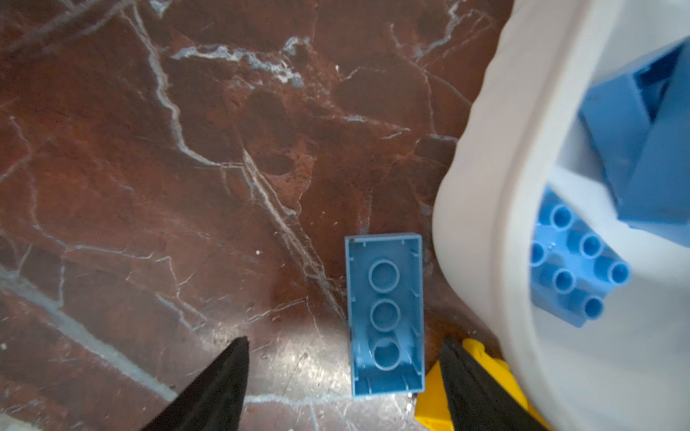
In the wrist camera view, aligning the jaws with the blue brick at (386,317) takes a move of 18 mm right and 5 mm up.
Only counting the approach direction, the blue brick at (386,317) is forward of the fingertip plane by 11 mm.
